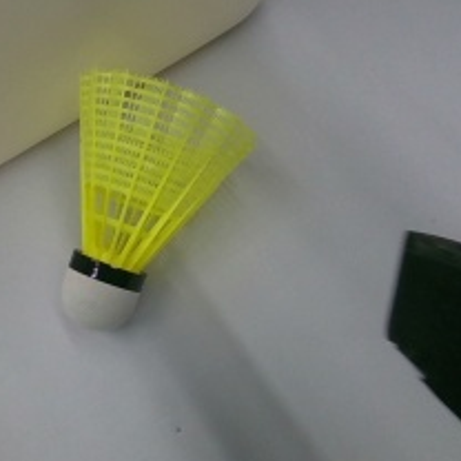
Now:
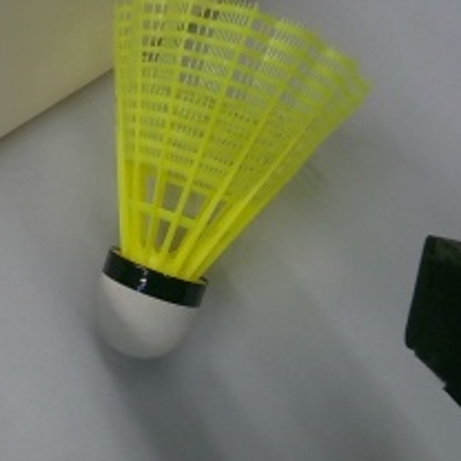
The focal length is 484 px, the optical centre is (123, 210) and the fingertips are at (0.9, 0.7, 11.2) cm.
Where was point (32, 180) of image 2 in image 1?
[17, 201]
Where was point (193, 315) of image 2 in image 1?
[136, 298]
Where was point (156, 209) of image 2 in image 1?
[105, 218]
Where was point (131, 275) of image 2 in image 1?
[88, 267]
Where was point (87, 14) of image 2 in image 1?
[59, 80]
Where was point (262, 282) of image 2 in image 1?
[189, 276]
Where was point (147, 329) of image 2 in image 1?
[100, 307]
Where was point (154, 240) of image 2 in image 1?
[105, 240]
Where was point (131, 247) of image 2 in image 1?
[89, 246]
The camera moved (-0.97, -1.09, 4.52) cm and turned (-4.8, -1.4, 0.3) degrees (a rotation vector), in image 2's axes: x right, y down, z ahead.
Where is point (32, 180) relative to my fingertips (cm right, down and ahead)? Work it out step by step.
Match in image 1: (17, 201)
Lens distortion: small
Corrected for the turn = (17, 201) rotated by (4.8, 1.4, -0.3) degrees = (29, 161)
Shift in y = 161 - 180 = -19 px
Pixels from centre = 161 - 210 = -49 px
Depth = (focal length · move down - pixels from centre · move ahead) / shift = (484 · (-1.09) - (-49) · 4.52) / (-19) = (-527.56 - (-221.48)) / (-19) = -306.08 / (-19) = 16.1 cm
Right of the camera = (x - centre x) · depth / focal length = (32 - 123) · 16.1 / 484 = -3.0 cm
Down from the camera = (y - centre y) · depth / focal length = (180 - 210) · 16.1 / 484 = -1.0 cm
From the fingertips = (right, down, depth) - fingertips = (-3.0, -1.0, 16.1) - (0.9, 0.7, 11.2) = (-3.9, -1.7, 4.9) cm
Would the fingertips close on that exact spot? no
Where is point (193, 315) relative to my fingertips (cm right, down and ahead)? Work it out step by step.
Match in image 1: (136, 298)
Lens distortion: small
Corrected for the turn = (136, 298) rotated by (4.8, 1.4, -0.3) degrees = (148, 257)
Shift in y = 257 - 315 = -58 px
Pixels from centre = 257 - 210 = 47 px
Depth = (focal length · move down - pixels from centre · move ahead) / shift = (484 · (-1.09) - 47 · 4.52) / (-58) = (-527.56 - 212.44) / (-58) = -740 / (-58) = 12.8 cm
Right of the camera = (x - centre x) · depth / focal length = (193 - 123) · 12.8 / 484 = 1.9 cm
Down from the camera = (y - centre y) · depth / focal length = (315 - 210) · 12.8 / 484 = 2.8 cm
From the fingertips = (right, down, depth) - fingertips = (1.9, 2.8, 12.8) - (0.9, 0.7, 11.2) = (1.0, 2.1, 1.6) cm
Would the fingertips close on that exact spot? no
